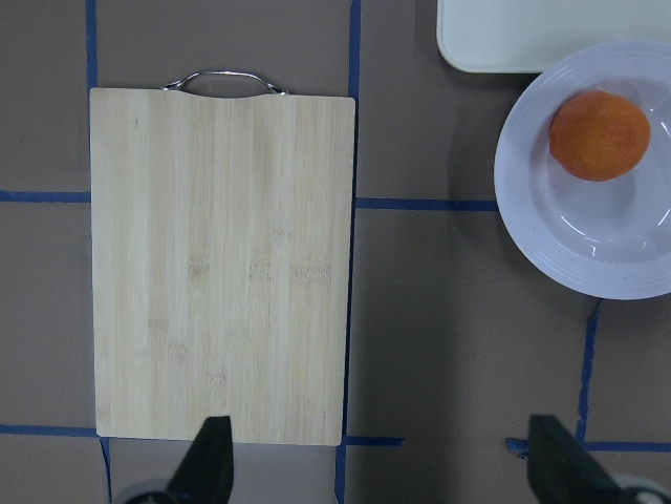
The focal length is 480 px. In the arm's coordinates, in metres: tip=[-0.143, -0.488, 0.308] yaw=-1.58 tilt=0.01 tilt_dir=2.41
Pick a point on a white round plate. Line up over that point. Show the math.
White round plate: at (598, 236)
Going straight down, the gripper lands at: (354, 276)
Gap right in the picture ≈ 0.228 m
Gap up in the picture ≈ 0.037 m
Picture right, in the arm's axes = (cos(yaw), sin(yaw)) = (cos(-1.58), sin(-1.58)) = (-0.009, -1.000)
Picture up, in the arm's axes = (-sin(yaw), cos(yaw)) = (1.000, -0.009)
Move = gap right × picture right + gap up × picture up = 0.228 × (-0.009, -1.000) + 0.037 × (1.000, -0.009) = (0.035, -0.228) m
New position = tip + move = (-0.143, -0.488) + (0.035, -0.228) = (-0.108, -0.716) m
Length of the move = √(0.035² + (-0.228)²) = 0.231 m
Lined up before moving (within 0.02 m)? 0.231 ≥ 0.02, so no
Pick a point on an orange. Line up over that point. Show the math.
Orange: at (600, 131)
Going straight down, the gripper lands at: (354, 276)
Gap right in the picture ≈ 0.204 m
Gap up in the picture ≈ 0.128 m
Picture right, in the arm's axes = (cos(yaw), sin(yaw)) = (cos(-1.58), sin(-1.58)) = (-0.009, -1.000)
Picture up, in the arm's axes = (-sin(yaw), cos(yaw)) = (1.000, -0.009)
Move = gap right × picture right + gap up × picture up = 0.204 × (-0.009, -1.000) + 0.128 × (1.000, -0.009) = (0.126, -0.205) m
New position = tip + move = (-0.143, -0.488) + (0.126, -0.205) = (-0.017, -0.693) m
Length of the move = √(0.126² + (-0.205)²) = 0.241 m
Lined up before moving (within 0.02 m)? 0.241 ≥ 0.02, so no
